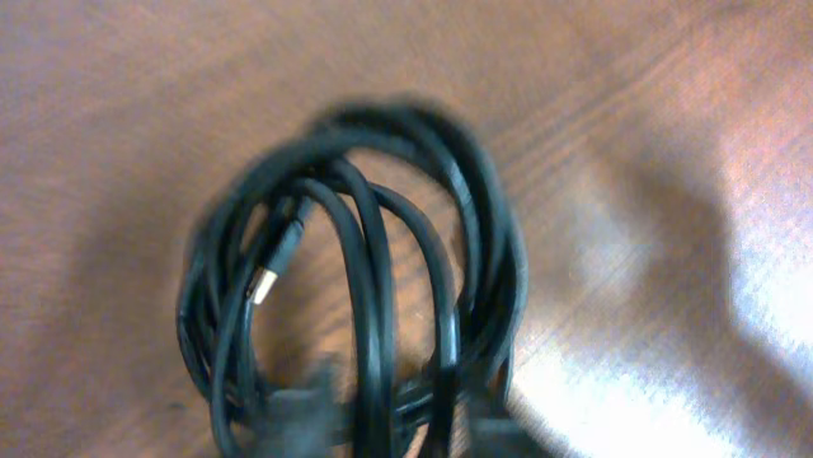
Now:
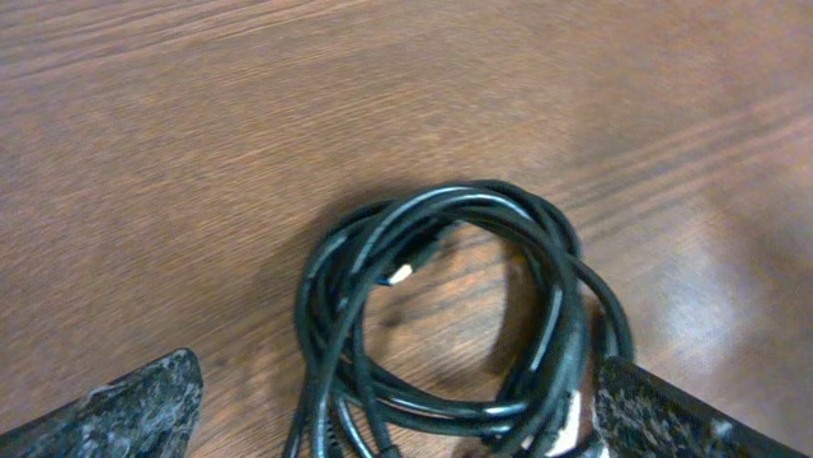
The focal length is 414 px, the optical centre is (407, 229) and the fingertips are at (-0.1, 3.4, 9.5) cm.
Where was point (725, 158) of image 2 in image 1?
[598, 114]
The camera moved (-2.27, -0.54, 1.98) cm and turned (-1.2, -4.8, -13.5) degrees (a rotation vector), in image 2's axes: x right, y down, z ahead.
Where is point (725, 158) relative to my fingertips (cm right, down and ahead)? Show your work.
Same point in image 1: (598, 114)
Lens distortion: small
Corrected for the turn = (598, 114) rotated by (1.2, 4.8, 13.5) degrees = (667, 154)
Shift in x = 667 - 725 = -58 px
Pixels from centre = 667 - 407 = 260 px
Depth = (focal length * move right - pixels from centre * move ahead) / shift = (414 * (-2.27) - 260 * 1.98) / (-58) = (-939.78 - 514.8) / (-58) = -1454.58 / (-58) = 25.1 cm
Right of the camera ≈ 19.6 cm
Down from the camera ≈ -4.4 cm
From the fingertips = (right, down, depth) - fingertips = (19.6, -4.4, 25.1) - (-0.1, 3.4, 9.5) = (19.7, -7.8, 15.6) cm
Would closing now pinch that exact spot? no
